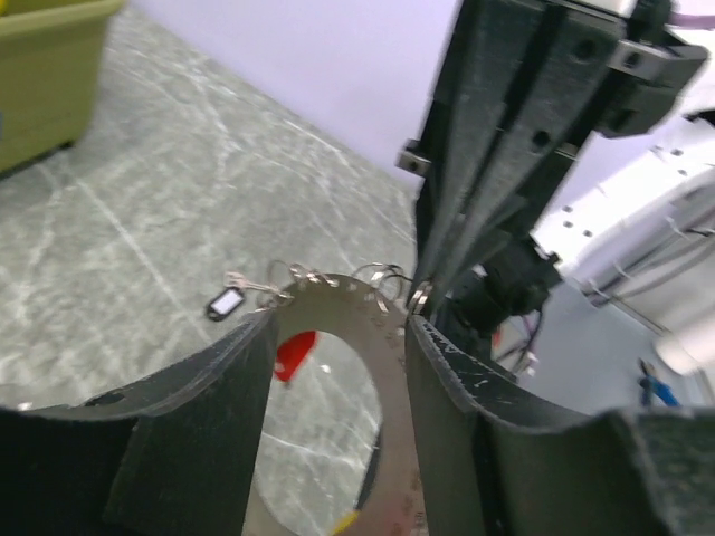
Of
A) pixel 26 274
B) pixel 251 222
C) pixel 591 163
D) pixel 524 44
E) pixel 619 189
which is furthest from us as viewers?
pixel 591 163

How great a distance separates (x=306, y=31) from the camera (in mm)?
710

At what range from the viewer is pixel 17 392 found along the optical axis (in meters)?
0.31

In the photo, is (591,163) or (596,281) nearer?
(591,163)

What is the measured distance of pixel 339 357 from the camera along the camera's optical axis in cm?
45.7

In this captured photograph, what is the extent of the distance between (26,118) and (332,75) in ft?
1.59

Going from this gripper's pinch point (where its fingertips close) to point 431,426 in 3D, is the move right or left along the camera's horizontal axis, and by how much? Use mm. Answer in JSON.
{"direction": "right", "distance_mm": 22}

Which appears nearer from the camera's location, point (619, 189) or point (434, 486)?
point (434, 486)

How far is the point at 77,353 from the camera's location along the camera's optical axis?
34.1cm

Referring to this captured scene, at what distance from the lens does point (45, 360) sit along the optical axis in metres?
0.33

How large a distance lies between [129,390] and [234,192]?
491 millimetres

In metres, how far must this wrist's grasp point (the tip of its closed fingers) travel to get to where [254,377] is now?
0.04

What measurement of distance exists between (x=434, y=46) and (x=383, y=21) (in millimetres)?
86

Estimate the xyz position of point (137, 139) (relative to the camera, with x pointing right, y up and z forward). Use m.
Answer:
(-0.265, 0.160, 0.528)

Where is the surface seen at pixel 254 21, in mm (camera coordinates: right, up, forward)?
(-170, 416, 725)

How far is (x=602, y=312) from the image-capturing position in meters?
0.80

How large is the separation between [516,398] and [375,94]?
732mm

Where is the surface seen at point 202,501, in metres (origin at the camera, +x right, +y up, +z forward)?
(-0.029, -0.043, 0.081)

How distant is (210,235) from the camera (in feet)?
1.59

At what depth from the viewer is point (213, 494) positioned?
8.8cm

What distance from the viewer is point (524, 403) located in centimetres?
7.6

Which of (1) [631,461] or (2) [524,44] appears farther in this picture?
(2) [524,44]

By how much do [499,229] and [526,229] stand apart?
0.02m

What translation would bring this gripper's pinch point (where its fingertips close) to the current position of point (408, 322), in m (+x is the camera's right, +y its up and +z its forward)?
(0.022, 0.001, -0.011)

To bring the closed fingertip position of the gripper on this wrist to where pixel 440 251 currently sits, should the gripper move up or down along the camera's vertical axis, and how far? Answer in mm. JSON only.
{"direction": "up", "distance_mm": 25}

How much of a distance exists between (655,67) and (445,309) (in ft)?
1.42

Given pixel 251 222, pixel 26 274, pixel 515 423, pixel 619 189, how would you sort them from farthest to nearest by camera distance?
pixel 251 222, pixel 619 189, pixel 26 274, pixel 515 423
